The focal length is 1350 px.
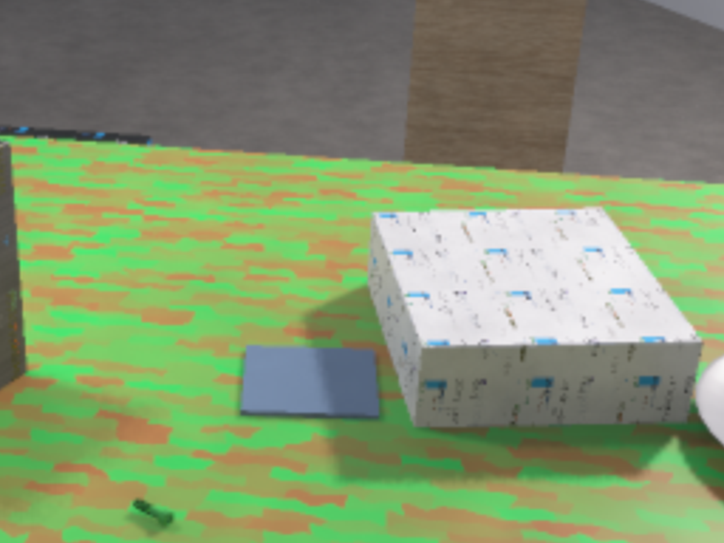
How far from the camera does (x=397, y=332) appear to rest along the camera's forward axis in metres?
0.90

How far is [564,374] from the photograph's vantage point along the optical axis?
0.84 metres

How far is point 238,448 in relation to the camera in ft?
2.67

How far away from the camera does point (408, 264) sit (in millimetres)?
928

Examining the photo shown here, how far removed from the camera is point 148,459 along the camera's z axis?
0.80m

